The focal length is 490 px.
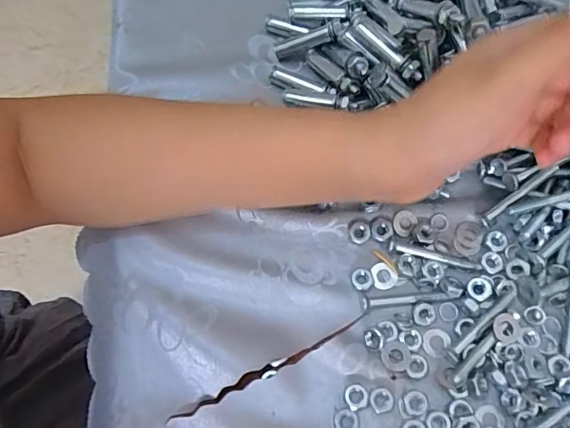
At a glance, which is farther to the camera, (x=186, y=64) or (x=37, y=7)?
(x=37, y=7)

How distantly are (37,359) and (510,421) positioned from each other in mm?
385

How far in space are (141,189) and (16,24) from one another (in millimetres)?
1361

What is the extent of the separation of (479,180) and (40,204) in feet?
0.887

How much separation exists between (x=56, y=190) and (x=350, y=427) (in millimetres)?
207

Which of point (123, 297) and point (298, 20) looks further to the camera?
point (298, 20)

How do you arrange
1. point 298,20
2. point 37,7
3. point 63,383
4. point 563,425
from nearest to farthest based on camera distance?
1. point 563,425
2. point 298,20
3. point 63,383
4. point 37,7

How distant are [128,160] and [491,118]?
180 millimetres

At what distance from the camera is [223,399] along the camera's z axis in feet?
0.882

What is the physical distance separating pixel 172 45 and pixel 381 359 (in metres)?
0.271

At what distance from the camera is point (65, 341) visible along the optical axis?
17.77 inches

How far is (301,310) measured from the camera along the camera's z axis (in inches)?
11.37

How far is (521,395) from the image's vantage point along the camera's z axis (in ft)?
0.863

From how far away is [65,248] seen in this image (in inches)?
44.87

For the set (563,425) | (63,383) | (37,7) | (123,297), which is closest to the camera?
(563,425)

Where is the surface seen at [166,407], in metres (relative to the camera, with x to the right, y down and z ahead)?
(-0.066, 0.108, 0.272)

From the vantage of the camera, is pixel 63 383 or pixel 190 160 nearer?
pixel 190 160

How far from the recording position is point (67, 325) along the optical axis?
0.462 metres

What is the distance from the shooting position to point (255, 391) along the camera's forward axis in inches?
10.61

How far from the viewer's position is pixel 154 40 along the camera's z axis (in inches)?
14.74

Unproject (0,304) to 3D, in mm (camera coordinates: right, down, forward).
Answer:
(-287, 91, 491)

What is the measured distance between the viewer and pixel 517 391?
0.263m

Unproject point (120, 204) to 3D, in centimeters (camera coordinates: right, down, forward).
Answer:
(-9.6, -0.6, 28.2)
